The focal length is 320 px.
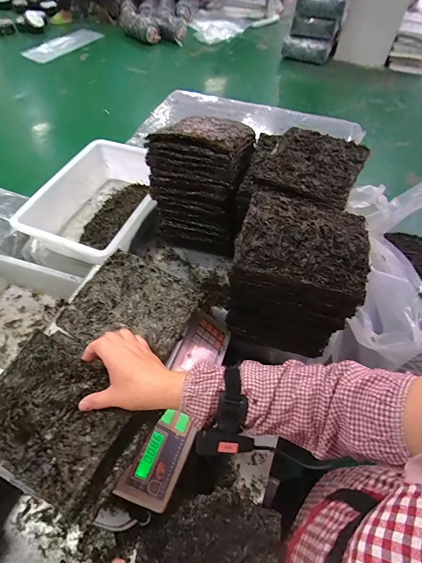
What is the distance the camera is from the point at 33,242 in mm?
813

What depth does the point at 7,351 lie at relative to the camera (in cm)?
80.6

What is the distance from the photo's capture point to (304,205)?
53.8 centimetres

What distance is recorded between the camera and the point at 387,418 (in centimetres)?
30.8

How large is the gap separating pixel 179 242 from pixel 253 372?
45.7 centimetres

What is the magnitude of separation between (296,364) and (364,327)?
1.422 ft

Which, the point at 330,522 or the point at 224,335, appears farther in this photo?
the point at 224,335

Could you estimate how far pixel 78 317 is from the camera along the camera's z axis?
53.8cm

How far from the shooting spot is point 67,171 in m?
0.853

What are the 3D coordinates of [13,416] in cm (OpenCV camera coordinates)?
(-26.0, 17.7, 41.8)

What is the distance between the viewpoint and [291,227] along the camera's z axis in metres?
0.492

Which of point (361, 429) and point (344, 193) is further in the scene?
point (344, 193)

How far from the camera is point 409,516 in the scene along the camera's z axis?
248 mm

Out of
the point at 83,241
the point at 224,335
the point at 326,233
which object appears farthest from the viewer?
the point at 83,241

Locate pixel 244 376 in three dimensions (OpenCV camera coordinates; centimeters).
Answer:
(4.3, 12.1, 40.4)

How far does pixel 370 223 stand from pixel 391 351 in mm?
510

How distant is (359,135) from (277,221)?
1050 millimetres

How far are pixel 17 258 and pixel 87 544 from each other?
2.180 ft

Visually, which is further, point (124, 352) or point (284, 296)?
point (284, 296)

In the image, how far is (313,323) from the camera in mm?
539

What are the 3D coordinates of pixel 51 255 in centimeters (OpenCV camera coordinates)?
(-41.4, -6.8, 82.2)

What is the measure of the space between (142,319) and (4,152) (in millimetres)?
2262

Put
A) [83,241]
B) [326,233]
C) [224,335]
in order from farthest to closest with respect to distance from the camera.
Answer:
[83,241], [224,335], [326,233]
